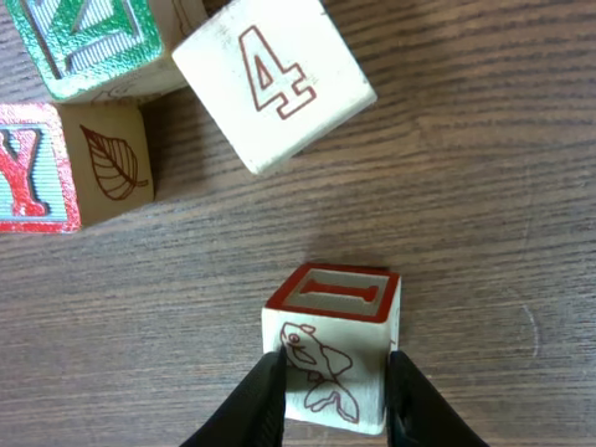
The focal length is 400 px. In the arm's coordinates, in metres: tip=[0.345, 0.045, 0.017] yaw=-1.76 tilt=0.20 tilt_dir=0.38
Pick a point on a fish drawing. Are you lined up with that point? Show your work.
Fish drawing: pixel (317, 359)
Where the gripper would land: (335, 370)
Gap right in the image ~ -0.005 m
Gap up in the image ~ 0.003 m
Image right, in the arm's axes = (cos(yaw), sin(yaw)) = (cos(-1.76), sin(-1.76)) = (-0.188, -0.982)
Image up, in the arm's axes = (-sin(yaw), cos(yaw)) = (0.982, -0.188)
Move = gap right * image right + gap up * image up = -0.005 * (-0.188, -0.982) + 0.003 * (0.982, -0.188) = (0.004, 0.004) m
New position = tip + move = (0.345, 0.045) + (0.004, 0.004) = (0.349, 0.049) m
Distance to move = sqrt(0.004**2 + 0.004**2) = 0.006 m
Lined up (within 0.02 m)? 0.006 < 0.02, so yes
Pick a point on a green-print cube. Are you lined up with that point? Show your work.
Green-print cube: pixel (101, 42)
Where the gripper would land: (335, 370)
Gap right in the image ~ -0.049 m
Gap up in the image ~ 0.073 m
Image right, in the arm's axes = (cos(yaw), sin(yaw)) = (cos(-1.76), sin(-1.76)) = (-0.188, -0.982)
Image up, in the arm's axes = (-sin(yaw), cos(yaw)) = (0.982, -0.188)
Move = gap right * image right + gap up * image up = -0.049 * (-0.188, -0.982) + 0.073 * (0.982, -0.188) = (0.081, 0.034) m
New position = tip + move = (0.345, 0.045) + (0.081, 0.034) = (0.426, 0.079) m
Distance to move = sqrt(0.081**2 + 0.034**2) = 0.088 m
Lined up (within 0.02 m)? 0.088 >= 0.02, so no
